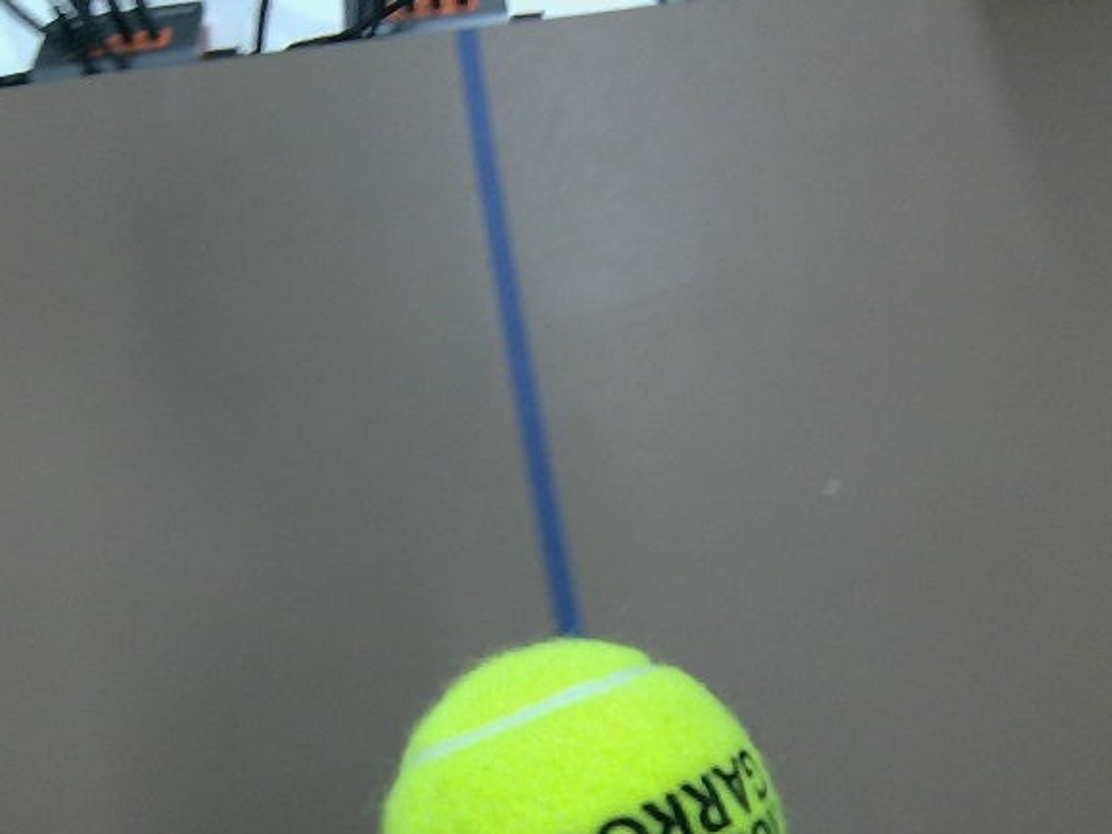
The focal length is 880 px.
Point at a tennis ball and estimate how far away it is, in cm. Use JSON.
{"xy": [576, 769], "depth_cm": 12.8}
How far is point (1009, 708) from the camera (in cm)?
34.8
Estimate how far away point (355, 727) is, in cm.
34.4
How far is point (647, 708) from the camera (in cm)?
13.8
